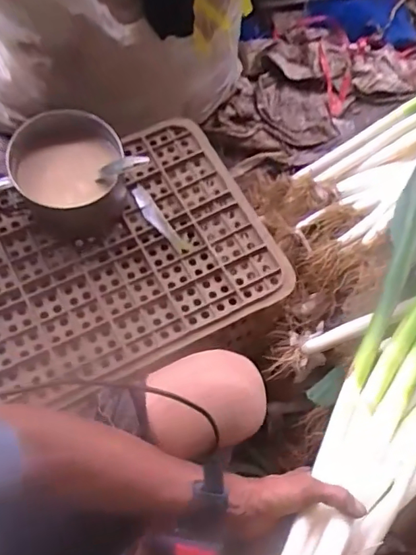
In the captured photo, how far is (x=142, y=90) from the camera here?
2.903ft

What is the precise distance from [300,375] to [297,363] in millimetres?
34

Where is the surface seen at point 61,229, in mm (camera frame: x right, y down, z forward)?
(-209, -66, 736)

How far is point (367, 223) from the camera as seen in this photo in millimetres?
745

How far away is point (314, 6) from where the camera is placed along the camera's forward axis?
1.265m

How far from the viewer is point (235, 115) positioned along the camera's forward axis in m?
1.120

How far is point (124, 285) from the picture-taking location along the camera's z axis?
2.303 ft

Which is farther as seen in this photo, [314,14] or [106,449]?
[314,14]

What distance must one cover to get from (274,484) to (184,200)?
447 mm

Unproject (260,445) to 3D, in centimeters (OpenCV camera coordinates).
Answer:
(9.1, 29.3, 82.7)

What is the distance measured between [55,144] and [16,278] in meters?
0.189

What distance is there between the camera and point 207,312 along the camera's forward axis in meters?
0.678

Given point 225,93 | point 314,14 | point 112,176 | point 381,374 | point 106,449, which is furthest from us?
point 314,14

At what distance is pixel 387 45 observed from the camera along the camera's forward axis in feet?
3.999

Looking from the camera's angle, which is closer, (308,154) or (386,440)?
(386,440)

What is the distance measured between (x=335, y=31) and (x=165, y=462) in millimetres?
1123

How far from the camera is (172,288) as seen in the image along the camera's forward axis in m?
0.700

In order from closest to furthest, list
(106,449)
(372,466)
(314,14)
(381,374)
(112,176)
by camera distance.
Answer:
1. (106,449)
2. (372,466)
3. (381,374)
4. (112,176)
5. (314,14)

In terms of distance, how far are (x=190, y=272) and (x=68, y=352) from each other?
198mm

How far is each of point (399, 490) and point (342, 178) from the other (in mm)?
526

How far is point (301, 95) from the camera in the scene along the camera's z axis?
1.199 m

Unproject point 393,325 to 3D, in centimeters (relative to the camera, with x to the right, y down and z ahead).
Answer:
(21.9, 5.8, 57.3)

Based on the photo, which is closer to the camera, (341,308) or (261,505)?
(261,505)
